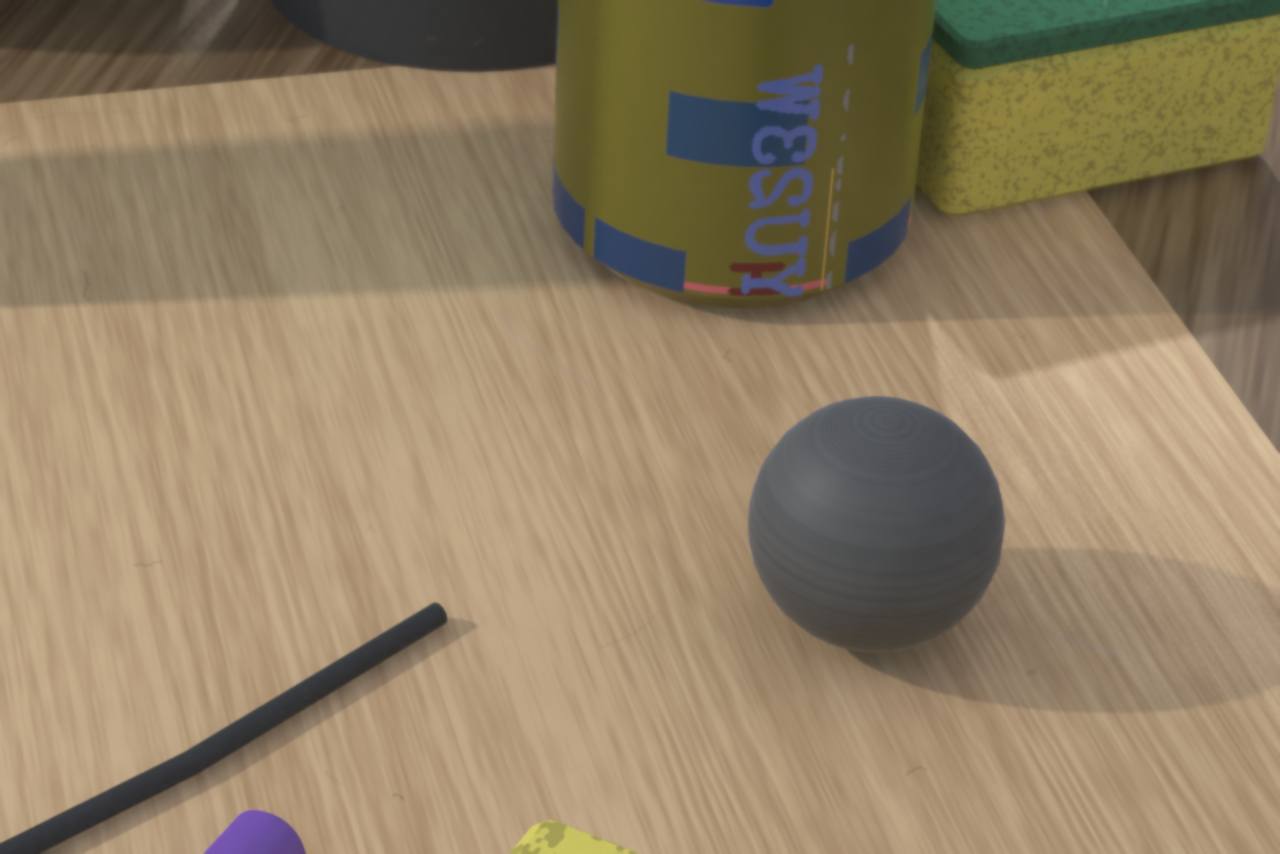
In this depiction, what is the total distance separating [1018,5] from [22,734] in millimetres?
238

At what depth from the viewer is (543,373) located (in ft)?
1.753

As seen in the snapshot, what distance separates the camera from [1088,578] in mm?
494

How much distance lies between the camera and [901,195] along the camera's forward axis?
553 millimetres

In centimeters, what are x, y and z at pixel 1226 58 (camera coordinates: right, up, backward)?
(11.3, 7.1, -58.5)

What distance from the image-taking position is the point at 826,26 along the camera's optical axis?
515 mm

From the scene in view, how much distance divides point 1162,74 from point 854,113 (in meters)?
0.082

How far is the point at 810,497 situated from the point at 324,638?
8.0 cm

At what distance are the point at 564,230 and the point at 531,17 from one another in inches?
2.50

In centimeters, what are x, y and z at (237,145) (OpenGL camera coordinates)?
(-7.9, 5.5, -59.3)

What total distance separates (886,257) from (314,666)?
0.148 meters

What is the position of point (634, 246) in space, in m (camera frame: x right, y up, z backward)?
(-0.001, 0.033, -0.546)

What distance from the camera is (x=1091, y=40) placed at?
569mm

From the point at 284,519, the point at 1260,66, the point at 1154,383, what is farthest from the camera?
the point at 1260,66

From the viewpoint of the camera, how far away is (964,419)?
0.528 meters

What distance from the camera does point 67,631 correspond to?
1.548 ft

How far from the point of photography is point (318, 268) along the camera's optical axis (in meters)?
0.559

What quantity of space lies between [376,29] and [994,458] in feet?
0.572

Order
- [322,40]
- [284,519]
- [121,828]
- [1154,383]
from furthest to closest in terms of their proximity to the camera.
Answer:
[322,40] > [1154,383] > [284,519] > [121,828]

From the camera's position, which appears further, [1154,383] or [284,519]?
[1154,383]

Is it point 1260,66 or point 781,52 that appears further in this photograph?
point 1260,66

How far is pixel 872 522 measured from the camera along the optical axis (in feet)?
1.478

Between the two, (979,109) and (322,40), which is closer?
(979,109)
